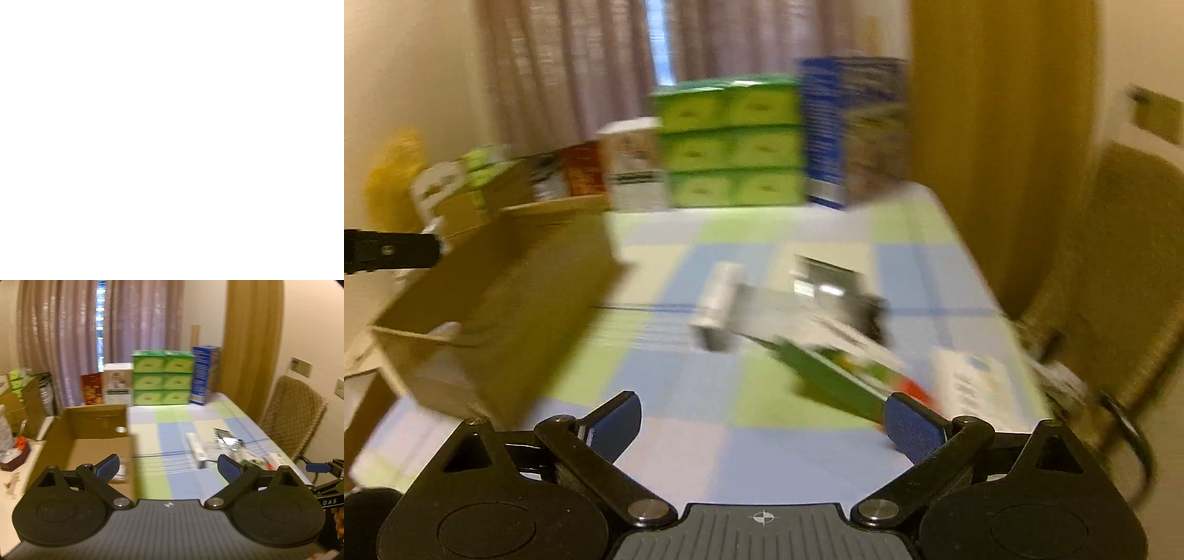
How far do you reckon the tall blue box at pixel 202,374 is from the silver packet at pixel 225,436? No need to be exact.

About 12 inches, straight-line.

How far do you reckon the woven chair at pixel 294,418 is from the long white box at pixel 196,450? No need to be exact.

About 31 inches, straight-line.

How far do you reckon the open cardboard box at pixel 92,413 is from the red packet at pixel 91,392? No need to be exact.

About 9 inches, straight-line.

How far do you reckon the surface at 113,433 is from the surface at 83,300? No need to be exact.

About 56 inches, straight-line.

